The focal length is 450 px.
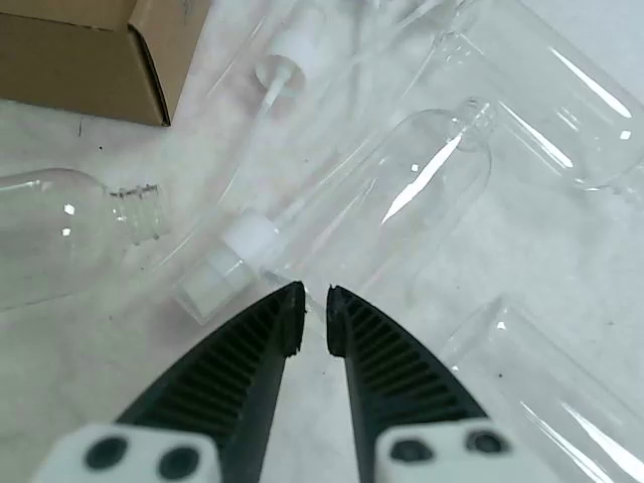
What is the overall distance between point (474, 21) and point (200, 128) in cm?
15.8

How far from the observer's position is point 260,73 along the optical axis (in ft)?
0.69

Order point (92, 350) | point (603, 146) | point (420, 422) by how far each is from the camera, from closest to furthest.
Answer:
point (420, 422) < point (92, 350) < point (603, 146)

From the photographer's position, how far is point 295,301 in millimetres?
134

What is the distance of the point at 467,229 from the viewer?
19.7 centimetres

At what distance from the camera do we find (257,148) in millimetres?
199

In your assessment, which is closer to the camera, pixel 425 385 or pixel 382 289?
pixel 425 385

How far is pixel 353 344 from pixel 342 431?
2.60 inches

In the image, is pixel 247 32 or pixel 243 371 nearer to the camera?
pixel 243 371

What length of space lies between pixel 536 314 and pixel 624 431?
0.174 ft

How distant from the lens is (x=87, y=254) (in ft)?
0.57

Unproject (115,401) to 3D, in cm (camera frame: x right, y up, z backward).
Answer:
(-7.5, -5.6, -15.8)

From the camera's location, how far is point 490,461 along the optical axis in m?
0.07

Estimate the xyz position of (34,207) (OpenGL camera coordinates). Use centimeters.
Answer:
(-11.6, 1.3, -17.8)

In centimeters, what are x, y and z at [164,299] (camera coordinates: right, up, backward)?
(-6.3, -2.2, -17.2)

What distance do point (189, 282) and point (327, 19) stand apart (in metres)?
0.15

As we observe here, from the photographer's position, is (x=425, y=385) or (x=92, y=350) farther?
(x=92, y=350)

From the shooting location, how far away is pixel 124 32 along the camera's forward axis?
0.15 m

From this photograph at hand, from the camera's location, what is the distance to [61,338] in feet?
0.54

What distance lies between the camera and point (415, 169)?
0.20m

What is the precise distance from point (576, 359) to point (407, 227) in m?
0.09

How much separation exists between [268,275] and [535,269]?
0.372 feet

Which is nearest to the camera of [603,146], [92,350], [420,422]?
[420,422]
